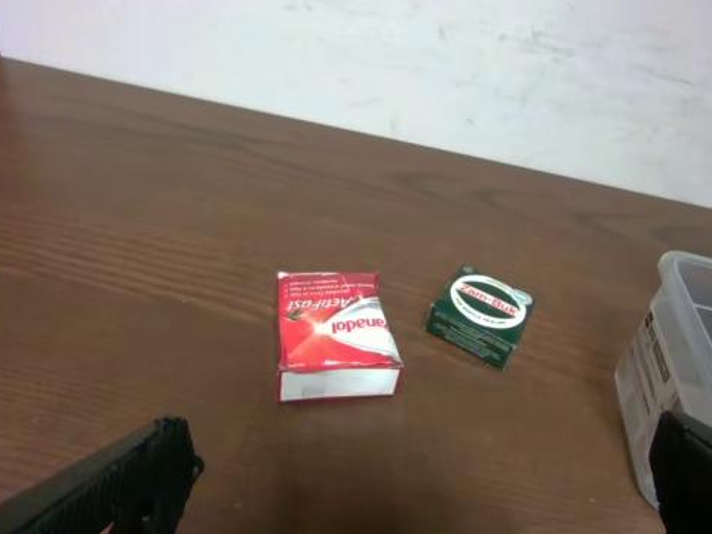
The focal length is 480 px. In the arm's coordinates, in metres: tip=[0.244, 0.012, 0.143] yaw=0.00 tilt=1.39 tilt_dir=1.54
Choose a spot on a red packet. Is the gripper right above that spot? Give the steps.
Red packet: pixel (340, 361)
Spot straight below the gripper: below the image
Offset right in the image: about -0.015 m
Offset up in the image: about 0.126 m
Image right, in the arm's axes = (cos(yaw), sin(yaw)) = (cos(0.00), sin(0.00)) = (1.000, 0.000)
Image up, in the arm's axes = (-sin(yaw), cos(yaw)) = (0.000, 1.000)
Move = offset right * image right + offset up * image up = -0.015 * (1.000, 0.000) + 0.126 * (0.000, 1.000) = (-0.015, 0.126) m
New position = tip + move = (0.244, 0.012) + (-0.015, 0.126) = (0.229, 0.138) m
Length of the move = sqrt((-0.015)^2 + 0.126^2) = 0.127 m
Lined up (within 0.02 m)? 0.127 >= 0.02, so no
